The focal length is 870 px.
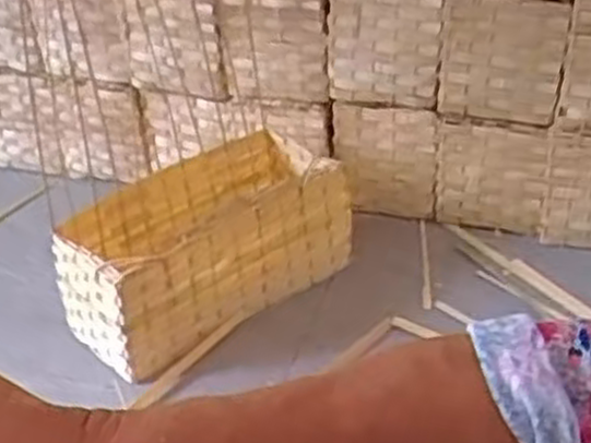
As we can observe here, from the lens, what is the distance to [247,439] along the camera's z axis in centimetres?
28.5

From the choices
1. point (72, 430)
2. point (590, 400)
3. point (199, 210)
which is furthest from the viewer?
point (199, 210)

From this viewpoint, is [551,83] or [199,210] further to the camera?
[199,210]

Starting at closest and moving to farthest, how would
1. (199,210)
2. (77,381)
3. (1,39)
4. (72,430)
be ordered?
1. (72,430)
2. (77,381)
3. (199,210)
4. (1,39)

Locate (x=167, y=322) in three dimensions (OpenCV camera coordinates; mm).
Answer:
(-186, 147, 1277)

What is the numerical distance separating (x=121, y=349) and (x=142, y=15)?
57.0cm

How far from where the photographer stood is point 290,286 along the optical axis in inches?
55.79

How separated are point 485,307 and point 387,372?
3.629ft

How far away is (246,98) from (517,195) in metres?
0.499

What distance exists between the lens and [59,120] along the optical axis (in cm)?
172.2

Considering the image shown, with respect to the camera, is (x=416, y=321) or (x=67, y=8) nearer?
(x=416, y=321)

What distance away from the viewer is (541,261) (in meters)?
1.458

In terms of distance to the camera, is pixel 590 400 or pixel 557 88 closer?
pixel 590 400

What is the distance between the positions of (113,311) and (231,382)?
0.241 m

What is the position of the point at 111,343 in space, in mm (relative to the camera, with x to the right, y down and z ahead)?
(-263, 175, 1263)

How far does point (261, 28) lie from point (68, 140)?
1.607 feet

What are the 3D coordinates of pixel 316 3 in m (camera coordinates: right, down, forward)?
(0.035, -0.365, 1.454)

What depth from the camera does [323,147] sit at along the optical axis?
5.149 feet

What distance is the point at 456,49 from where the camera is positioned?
1379 millimetres

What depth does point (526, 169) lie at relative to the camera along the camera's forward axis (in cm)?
143.3

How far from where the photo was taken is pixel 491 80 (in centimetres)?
137.4

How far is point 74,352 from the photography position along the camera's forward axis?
4.445 ft

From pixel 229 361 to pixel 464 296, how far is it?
38.4 centimetres
